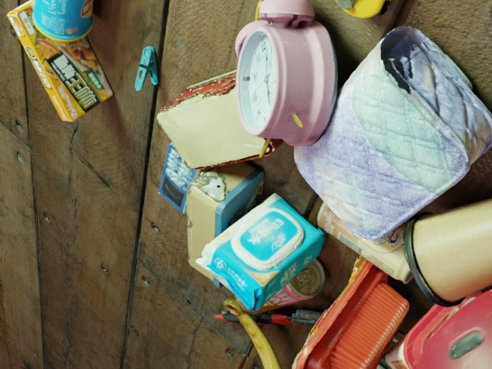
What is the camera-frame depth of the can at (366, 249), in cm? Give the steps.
Edge pixels: (316, 210), (411, 276)
Real size parallel to the image plane ≈ 12.2 cm
Size in pixels = sqrt((411 - 316)^2 + (276 - 210)^2) = 116 px
Focal length ≈ 830 px
Depth = focal length * real size / size in pixels = 830 * 12.2 / 116 = 87.3 cm
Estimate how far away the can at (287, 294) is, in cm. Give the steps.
Edge pixels: (250, 313), (319, 260)
Real size parallel to the image plane ≈ 11.2 cm
Size in pixels = sqrt((319 - 250)^2 + (313 - 260)^2) = 87 px
Depth = focal length * real size / size in pixels = 830 * 11.2 / 87 = 106.9 cm
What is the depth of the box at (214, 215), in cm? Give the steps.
Edge pixels: (247, 162), (190, 265)
Real size parallel to the image plane ≈ 14.8 cm
Size in pixels = sqrt((247 - 190)^2 + (265 - 162)^2) = 118 px
Depth = focal length * real size / size in pixels = 830 * 14.8 / 118 = 104.1 cm
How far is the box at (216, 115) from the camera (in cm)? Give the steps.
Edge pixels: (194, 84), (244, 161)
Real size parallel to the image plane ≈ 10.2 cm
Size in pixels = sqrt((244 - 194)^2 + (161 - 84)^2) = 92 px
Depth = focal length * real size / size in pixels = 830 * 10.2 / 92 = 92.0 cm
